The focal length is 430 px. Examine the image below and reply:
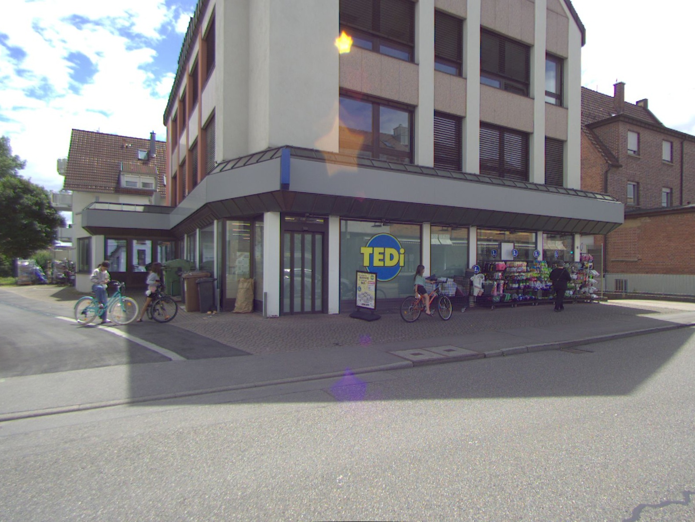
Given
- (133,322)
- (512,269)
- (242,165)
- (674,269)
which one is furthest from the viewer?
(674,269)

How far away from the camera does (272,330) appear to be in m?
8.94

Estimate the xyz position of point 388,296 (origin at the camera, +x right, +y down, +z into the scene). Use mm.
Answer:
(1189, 1006, 12370)

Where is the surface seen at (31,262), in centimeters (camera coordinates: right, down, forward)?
(-2083, 13, 2902)

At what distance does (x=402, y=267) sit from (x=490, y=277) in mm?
3049

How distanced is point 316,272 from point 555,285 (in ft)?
25.4

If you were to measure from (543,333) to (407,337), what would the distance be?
123 inches

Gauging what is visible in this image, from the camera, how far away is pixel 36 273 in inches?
1170

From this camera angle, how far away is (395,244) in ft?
40.9

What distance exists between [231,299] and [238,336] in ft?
12.3

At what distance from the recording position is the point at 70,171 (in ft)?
113

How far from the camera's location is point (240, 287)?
38.4 feet

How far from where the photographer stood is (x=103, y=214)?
19.4 m

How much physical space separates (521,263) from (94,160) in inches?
1407

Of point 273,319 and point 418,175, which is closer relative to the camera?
point 273,319

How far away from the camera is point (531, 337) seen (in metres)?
8.95

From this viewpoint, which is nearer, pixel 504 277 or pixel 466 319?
pixel 466 319

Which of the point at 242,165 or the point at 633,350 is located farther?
the point at 242,165

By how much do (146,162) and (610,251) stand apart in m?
36.6

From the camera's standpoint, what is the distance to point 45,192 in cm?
4110

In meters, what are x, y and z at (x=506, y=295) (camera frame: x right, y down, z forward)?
(5.19, 1.09, 13.77)

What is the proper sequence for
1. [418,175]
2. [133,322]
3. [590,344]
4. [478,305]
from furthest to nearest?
[478,305] → [418,175] → [133,322] → [590,344]

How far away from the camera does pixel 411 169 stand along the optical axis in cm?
1162
